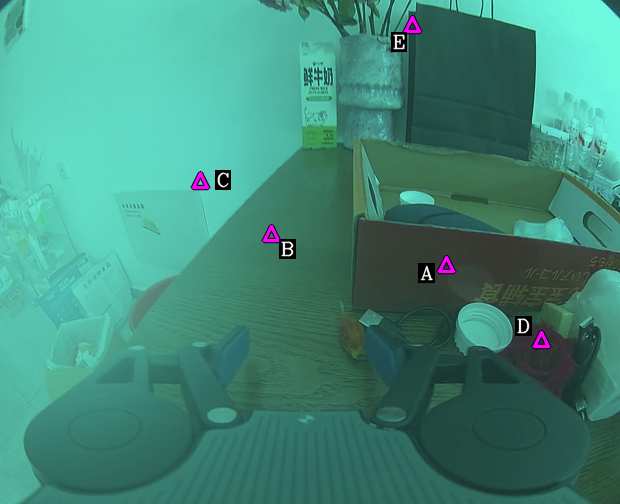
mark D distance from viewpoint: 12 cm.
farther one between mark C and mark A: Mark C.
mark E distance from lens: 39 cm.
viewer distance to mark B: 29 cm.
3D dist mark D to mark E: 57 cm.
